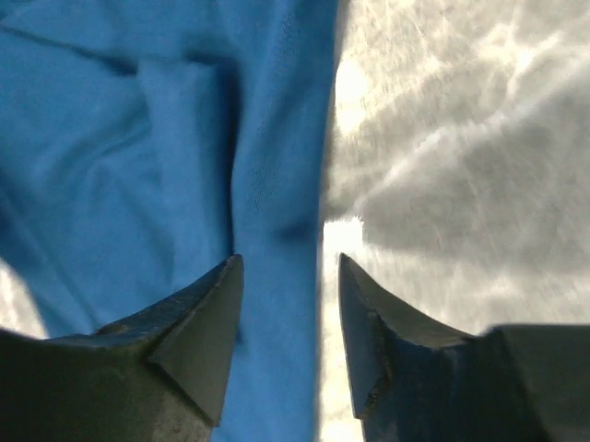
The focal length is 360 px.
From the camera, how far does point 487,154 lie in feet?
0.427

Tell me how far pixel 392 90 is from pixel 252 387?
177mm

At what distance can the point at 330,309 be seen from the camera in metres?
0.183

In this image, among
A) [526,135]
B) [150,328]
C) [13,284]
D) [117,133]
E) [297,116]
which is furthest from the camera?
[13,284]

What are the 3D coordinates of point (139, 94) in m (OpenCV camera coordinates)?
(-0.073, -0.056, 0.162)

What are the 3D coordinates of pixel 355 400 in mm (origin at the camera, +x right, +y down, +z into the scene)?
(15, 52, 104)

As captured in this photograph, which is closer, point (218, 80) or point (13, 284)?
point (218, 80)

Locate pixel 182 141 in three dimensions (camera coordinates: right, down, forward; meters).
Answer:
(-0.051, -0.033, 0.154)

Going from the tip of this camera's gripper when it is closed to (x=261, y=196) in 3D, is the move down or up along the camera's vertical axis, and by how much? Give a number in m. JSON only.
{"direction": "up", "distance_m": 0.028}

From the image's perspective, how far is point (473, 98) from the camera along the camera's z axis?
4.92 inches

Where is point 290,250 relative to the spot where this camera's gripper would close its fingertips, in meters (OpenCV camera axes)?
(0.000, -0.004, 0.020)

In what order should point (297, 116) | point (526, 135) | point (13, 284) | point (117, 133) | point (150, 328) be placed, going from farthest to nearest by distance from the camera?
point (13, 284), point (117, 133), point (297, 116), point (526, 135), point (150, 328)

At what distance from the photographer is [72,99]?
0.579 ft

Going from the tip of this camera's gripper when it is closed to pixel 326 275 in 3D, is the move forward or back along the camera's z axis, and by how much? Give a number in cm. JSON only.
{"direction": "forward", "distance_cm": 2.7}

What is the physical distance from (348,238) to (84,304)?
19.2 cm

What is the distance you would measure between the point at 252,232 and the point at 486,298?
4.16 inches

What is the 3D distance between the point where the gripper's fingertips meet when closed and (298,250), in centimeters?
2.1

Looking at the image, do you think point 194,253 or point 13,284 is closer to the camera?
point 194,253

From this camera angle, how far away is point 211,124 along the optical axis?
0.151 meters

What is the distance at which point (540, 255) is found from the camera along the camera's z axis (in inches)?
5.39

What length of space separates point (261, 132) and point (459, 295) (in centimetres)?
10.8

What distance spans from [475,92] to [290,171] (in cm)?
7.5

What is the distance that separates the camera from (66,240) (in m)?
0.228

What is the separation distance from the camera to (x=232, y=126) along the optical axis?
0.157 m

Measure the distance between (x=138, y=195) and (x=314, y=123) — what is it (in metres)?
0.106

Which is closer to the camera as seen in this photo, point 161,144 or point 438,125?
point 438,125

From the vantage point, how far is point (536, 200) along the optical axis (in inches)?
5.12
